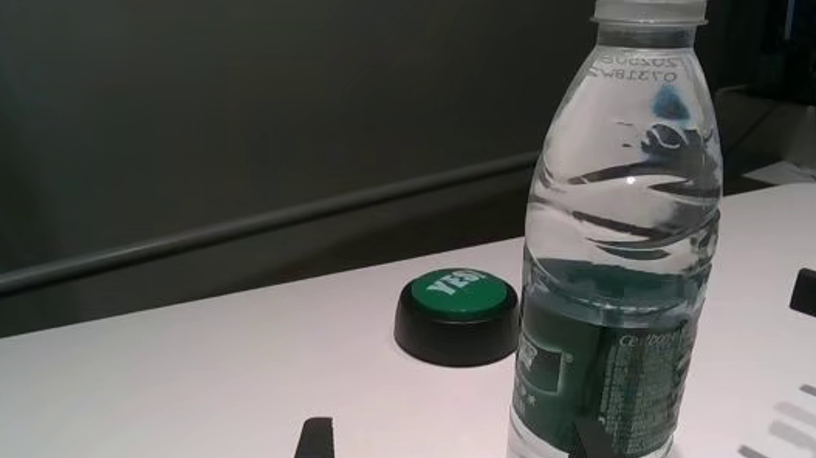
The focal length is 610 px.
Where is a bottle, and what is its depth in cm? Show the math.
Position in the image: (623, 274)
Edge pixels: (525, 245), (712, 263)
Apparent size = √((712 − 525)² + (263 − 245)²) = 188 px
Actual size ≈ 5.7 cm
Distance = focal length × actual size ÷ apparent size = 610 × 5.7 ÷ 188 = 18.5 cm
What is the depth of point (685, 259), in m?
0.179
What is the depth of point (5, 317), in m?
0.655
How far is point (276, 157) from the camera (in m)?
0.776
